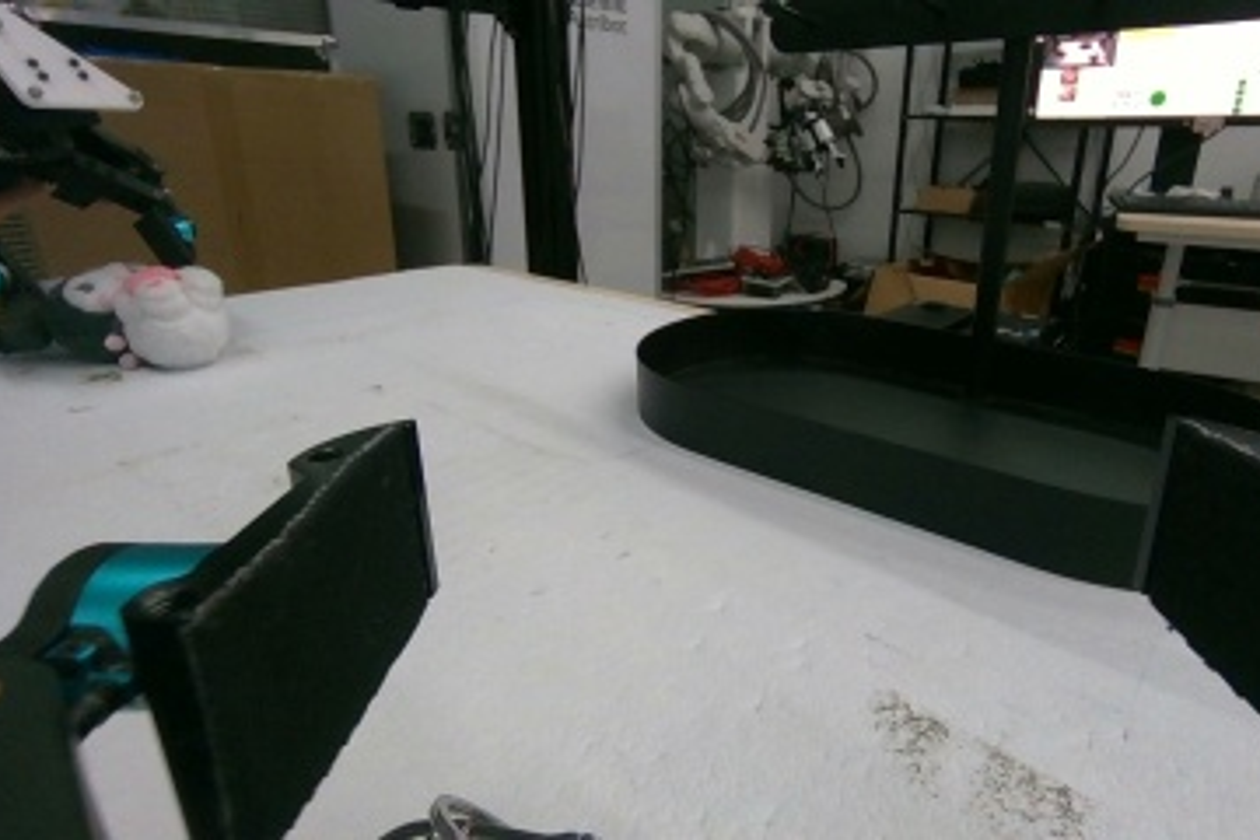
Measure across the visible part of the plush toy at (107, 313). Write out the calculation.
Real size ~ 5.5 cm
Opposite edges: (105, 357), (110, 263)
Size in the image = sqrt((110 - 105)**2 + (357 - 263)**2) = 94 px
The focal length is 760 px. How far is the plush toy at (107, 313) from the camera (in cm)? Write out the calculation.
Distance from the camera = focal length * real size / size in the image = 760 * 5.5 / 94 = 44.5 cm
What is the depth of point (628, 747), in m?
0.176
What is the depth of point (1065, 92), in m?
1.574
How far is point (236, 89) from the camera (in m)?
1.717
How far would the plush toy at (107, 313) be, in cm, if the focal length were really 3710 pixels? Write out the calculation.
Distance from the camera = focal length * real size / size in the image = 3710 * 5.5 / 94 = 217.1 cm
